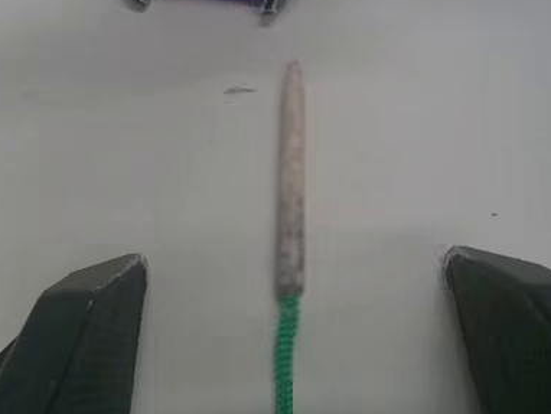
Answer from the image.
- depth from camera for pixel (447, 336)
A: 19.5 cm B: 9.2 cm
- B
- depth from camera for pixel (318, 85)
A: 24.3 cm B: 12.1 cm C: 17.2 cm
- B
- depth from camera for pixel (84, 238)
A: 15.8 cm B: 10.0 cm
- B
